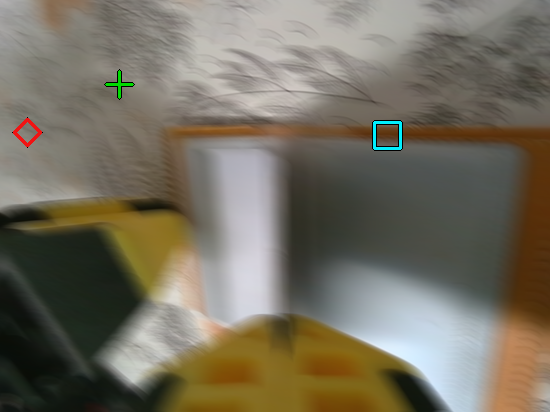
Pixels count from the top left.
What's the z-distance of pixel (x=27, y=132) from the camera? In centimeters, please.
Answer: 31.5 centimeters.
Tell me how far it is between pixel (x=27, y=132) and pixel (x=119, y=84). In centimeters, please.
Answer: 18.6 centimeters.
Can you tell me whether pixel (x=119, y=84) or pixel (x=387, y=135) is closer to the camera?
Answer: Pixel (x=387, y=135).
